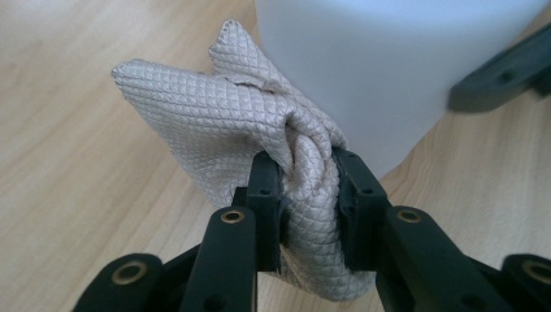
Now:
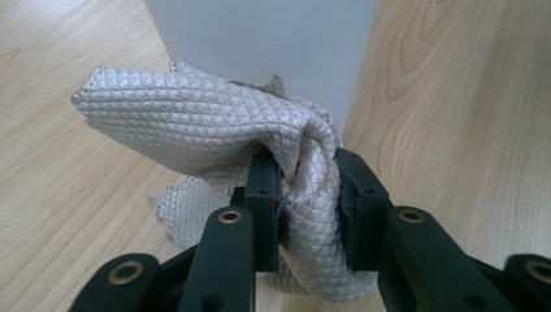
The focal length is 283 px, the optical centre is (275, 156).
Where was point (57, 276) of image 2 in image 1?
hidden
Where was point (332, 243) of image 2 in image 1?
moved
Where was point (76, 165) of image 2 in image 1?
[125, 158]
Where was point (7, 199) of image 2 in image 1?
[67, 194]
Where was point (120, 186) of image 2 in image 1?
[172, 176]
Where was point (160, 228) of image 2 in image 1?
hidden
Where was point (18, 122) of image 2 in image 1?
[59, 118]
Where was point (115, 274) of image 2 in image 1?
on the gripper
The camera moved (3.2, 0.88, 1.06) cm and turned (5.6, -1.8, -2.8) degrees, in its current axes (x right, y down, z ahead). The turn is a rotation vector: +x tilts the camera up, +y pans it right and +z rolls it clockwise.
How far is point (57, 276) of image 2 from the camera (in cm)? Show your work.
Match in image 1: hidden, so can't triangulate
Estimated depth ≈ 14.2 cm
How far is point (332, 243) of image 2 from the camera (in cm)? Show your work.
Match in image 1: it moved, so can't triangulate
Estimated depth ≈ 8.0 cm
